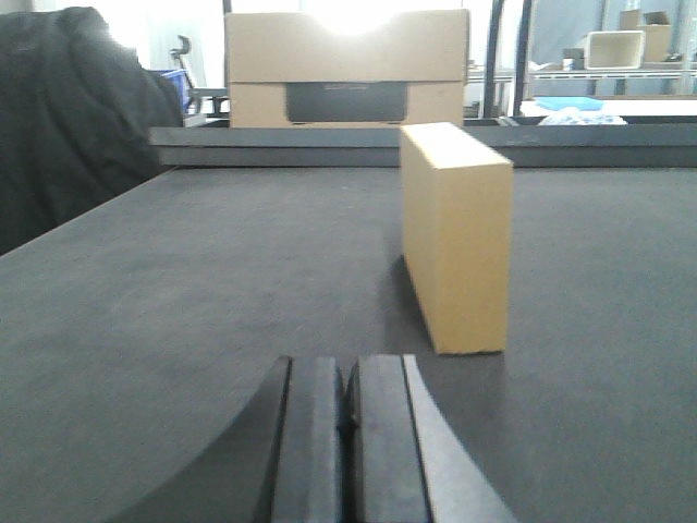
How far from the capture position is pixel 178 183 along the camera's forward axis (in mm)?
1002

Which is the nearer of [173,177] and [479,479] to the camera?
[479,479]

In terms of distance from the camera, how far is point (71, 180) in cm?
116.0

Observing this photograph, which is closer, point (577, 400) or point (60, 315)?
point (577, 400)

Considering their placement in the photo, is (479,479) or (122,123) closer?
(479,479)

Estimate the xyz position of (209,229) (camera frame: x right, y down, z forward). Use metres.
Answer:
(-0.170, -0.013, 0.717)

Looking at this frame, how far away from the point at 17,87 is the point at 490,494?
1280 mm

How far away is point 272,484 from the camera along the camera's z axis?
78 mm

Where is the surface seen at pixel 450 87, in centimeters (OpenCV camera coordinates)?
(21.0, -28.1, 100.3)

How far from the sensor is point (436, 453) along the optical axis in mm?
87

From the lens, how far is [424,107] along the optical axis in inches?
40.00

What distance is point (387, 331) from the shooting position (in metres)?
0.442

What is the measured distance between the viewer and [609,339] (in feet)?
1.411

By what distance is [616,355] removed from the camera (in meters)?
0.405

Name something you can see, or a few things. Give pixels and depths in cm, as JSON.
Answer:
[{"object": "narrow box", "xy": [456, 233], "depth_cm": 36.5}, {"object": "dark panel", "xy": [346, 102], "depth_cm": 102.1}, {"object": "dark coat", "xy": [65, 109], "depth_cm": 112.3}]

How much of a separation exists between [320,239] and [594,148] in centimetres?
62.2

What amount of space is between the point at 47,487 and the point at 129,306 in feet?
0.734
